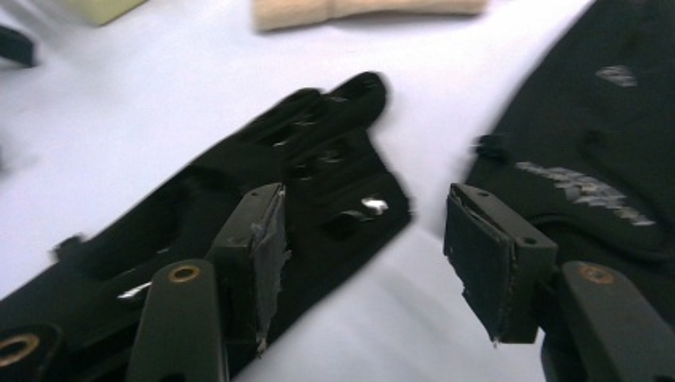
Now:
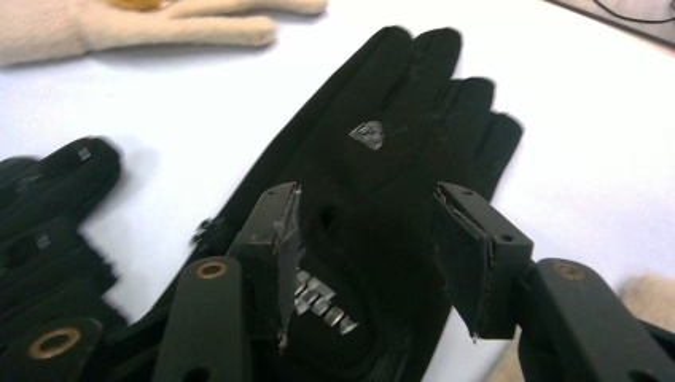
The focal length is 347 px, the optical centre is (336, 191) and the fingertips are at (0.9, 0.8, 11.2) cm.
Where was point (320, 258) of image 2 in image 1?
[596, 169]
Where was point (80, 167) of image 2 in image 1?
[367, 93]
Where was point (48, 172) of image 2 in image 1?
[345, 95]
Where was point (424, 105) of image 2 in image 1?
[665, 53]
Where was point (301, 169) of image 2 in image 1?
[559, 102]
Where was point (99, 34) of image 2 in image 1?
[347, 1]
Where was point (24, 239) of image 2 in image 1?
[340, 140]
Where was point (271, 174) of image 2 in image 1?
[533, 105]
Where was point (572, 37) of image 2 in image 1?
out of view
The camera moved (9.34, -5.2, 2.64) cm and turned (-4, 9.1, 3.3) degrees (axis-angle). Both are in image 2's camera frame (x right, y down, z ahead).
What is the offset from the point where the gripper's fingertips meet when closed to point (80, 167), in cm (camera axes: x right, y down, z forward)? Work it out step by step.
Same point in image 1: (367, 93)
Lens distortion: small
Without the rotation = (367, 93) rotated by (4, -9.1, -3.3) degrees = (305, 66)
Parallax in x = 305 − 80 = 225 px
Pixels from centre = 305 − 336 = -31 px
Depth = (focal length × move right − pixels from centre × move ahead) ÷ parallax = (347 × 9.34 − (-31) × 2.64) ÷ 225 = (3240.98 − (-81.84)) ÷ 225 = 3322.82 ÷ 225 = 14.8 cm
Right of the camera = (x − centre x) × depth ÷ focal length = (80 − 336) × 14.8 ÷ 347 = -10.9 cm
Down from the camera = (y − centre y) × depth ÷ focal length = (167 − 191) × 14.8 ÷ 347 = -1.0 cm
From the fingertips = (right, down, depth) − fingertips = (-10.9, -1.0, 14.8) − (0.9, 0.8, 11.2) = (-11.8, -1.8, 3.6) cm
Between the fingers? no
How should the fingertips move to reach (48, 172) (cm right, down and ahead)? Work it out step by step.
Same point in image 1: (345, 95)
Lens distortion: small
Without the rotation = (345, 95) rotated by (4, -9.1, -3.3) degrees = (283, 68)
Parallax in x = 283 − 48 = 235 px
Pixels from centre = 283 − 336 = -53 px
Depth = (focal length × move right − pixels from centre × move ahead) ÷ parallax = (347 × 9.34 − (-53) × 2.64) ÷ 235 = (3240.98 − (-139.92)) ÷ 235 = 3380.9 ÷ 235 = 14.4 cm
Right of the camera = (x − centre x) × depth ÷ focal length = (48 − 336) × 14.4 ÷ 347 = -12.0 cm
Down from the camera = (y − centre y) × depth ÷ focal length = (172 − 191) × 14.4 ÷ 347 = -0.8 cm
From the fingertips = (right, down, depth) − fingertips = (-12.0, -0.8, 14.4) − (0.9, 0.8, 11.2) = (-12.9, -1.6, 3.2) cm
Between the fingers? no
